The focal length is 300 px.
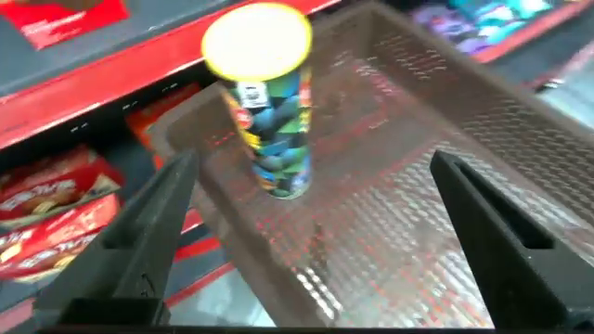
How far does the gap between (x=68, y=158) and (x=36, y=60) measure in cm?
32.9

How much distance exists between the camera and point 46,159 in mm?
579

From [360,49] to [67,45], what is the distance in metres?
0.38

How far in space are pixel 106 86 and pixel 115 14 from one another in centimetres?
8.0

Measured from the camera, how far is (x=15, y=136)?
1.005 feet

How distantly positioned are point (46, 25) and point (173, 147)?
173mm

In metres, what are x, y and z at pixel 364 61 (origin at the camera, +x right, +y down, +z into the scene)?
(0.107, -0.165, 0.476)

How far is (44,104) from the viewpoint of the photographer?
0.31m

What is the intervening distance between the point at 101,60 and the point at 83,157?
353 millimetres

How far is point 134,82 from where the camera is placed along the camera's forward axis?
318mm

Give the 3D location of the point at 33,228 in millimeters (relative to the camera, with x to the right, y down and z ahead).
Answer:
(-472, 112, 540)

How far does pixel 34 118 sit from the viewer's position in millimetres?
309

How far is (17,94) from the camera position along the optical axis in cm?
30.3

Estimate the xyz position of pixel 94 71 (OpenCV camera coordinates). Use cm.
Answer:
(-20.8, -9.7, 30.9)

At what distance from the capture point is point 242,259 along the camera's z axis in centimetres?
27.0

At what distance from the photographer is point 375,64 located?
471 mm

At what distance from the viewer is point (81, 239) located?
1.774 feet
